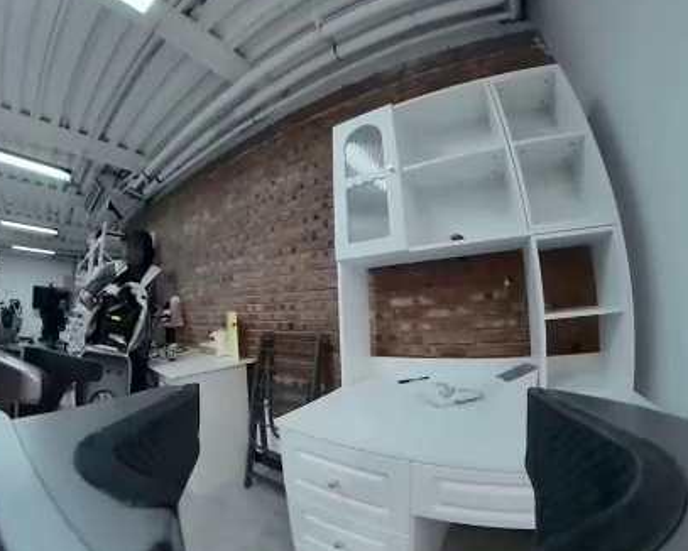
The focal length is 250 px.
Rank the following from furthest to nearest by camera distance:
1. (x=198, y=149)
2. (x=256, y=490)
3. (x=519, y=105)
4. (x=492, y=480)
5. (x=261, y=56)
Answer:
(x=198, y=149), (x=261, y=56), (x=256, y=490), (x=519, y=105), (x=492, y=480)

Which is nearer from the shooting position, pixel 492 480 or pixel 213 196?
pixel 492 480

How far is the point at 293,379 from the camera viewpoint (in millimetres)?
1478

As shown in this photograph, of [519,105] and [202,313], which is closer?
[519,105]

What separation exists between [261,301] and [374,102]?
1.501 m

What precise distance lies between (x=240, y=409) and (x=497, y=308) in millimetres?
1578

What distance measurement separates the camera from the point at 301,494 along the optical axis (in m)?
0.600

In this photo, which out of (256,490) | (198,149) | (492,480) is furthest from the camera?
(198,149)

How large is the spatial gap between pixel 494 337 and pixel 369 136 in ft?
3.316

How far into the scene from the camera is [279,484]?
4.089 ft

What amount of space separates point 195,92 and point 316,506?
289.5cm

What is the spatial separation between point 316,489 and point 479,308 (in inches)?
35.47

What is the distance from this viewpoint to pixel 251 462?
4.290 feet

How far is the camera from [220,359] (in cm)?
161.3

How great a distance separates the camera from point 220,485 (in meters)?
1.224

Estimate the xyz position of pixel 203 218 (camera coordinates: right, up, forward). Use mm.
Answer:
(-1351, 539, 2251)

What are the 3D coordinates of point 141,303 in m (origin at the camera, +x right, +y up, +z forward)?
(-1.263, -0.178, 1.352)

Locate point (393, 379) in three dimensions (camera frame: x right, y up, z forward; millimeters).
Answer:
(206, -444, 1029)

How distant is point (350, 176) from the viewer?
3.373 feet

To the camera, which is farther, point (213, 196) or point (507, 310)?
point (213, 196)

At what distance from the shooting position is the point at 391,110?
0.950 metres

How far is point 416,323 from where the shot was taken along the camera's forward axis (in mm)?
1144

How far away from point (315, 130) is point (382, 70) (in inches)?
24.38
